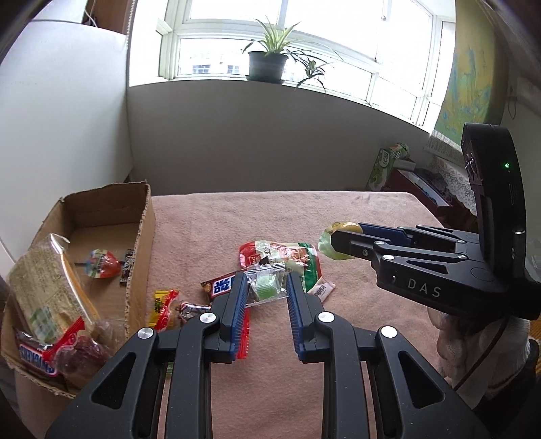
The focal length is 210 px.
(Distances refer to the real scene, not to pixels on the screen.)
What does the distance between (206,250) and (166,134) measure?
58.9 centimetres

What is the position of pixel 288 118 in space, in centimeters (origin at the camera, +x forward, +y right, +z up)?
(70.7, 8.3, 39.6)

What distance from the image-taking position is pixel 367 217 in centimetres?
36.0

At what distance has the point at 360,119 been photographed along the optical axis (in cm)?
76.1

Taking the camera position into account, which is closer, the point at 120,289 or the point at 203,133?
the point at 120,289

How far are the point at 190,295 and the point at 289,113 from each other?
71.5cm

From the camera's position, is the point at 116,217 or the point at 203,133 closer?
the point at 116,217

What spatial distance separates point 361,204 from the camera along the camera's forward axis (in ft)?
1.286

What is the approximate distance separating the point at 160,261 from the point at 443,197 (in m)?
1.118

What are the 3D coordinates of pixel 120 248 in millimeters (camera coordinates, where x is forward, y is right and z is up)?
(221, -190, -32)

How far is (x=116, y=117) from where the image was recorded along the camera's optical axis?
45.4 centimetres

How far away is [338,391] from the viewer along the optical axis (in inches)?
1.60

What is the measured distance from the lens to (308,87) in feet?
2.216

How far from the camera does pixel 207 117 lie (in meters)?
0.633

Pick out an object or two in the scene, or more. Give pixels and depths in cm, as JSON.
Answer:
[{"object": "green candy", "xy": [265, 289], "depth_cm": 11.4}, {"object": "box", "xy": [142, 233], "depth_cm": 17.8}]

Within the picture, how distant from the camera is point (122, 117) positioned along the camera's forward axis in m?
0.503

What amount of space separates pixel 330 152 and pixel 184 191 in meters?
0.642

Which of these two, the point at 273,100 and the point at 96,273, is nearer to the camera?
the point at 96,273
